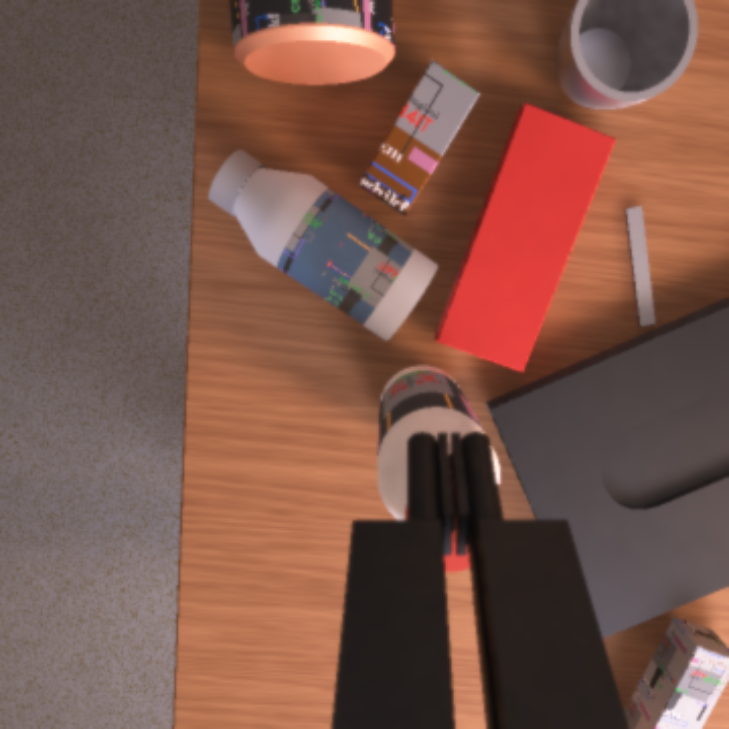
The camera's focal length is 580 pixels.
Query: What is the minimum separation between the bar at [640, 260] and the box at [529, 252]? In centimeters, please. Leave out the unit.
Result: 2.5
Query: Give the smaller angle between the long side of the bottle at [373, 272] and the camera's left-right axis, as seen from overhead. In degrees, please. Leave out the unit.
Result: 34
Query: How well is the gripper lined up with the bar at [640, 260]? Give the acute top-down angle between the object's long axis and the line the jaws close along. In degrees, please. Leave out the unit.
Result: 79
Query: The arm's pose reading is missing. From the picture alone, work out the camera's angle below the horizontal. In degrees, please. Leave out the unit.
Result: 79
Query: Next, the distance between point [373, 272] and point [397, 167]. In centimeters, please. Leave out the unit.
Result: 6.0
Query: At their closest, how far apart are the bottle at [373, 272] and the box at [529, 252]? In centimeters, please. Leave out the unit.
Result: 1.5
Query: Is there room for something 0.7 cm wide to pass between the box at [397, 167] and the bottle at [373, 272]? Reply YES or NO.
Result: YES.
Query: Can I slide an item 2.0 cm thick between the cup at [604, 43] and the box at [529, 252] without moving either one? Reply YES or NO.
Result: NO.
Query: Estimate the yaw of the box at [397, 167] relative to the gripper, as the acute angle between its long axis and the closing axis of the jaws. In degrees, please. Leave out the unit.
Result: 58
